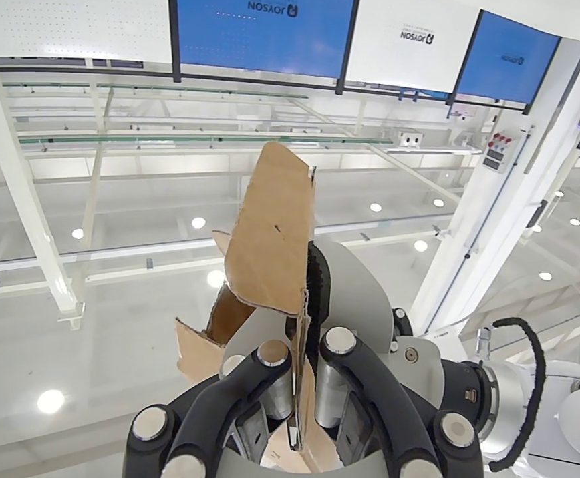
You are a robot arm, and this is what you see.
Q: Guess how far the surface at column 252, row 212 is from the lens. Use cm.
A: about 10.1 centimeters
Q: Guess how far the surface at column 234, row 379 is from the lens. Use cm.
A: about 8.3 centimeters
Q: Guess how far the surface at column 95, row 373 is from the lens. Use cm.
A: about 335.4 centimeters
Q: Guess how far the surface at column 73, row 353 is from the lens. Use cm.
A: about 342.8 centimeters
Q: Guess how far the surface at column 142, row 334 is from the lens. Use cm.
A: about 363.4 centimeters
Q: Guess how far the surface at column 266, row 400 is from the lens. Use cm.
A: about 8.5 centimeters
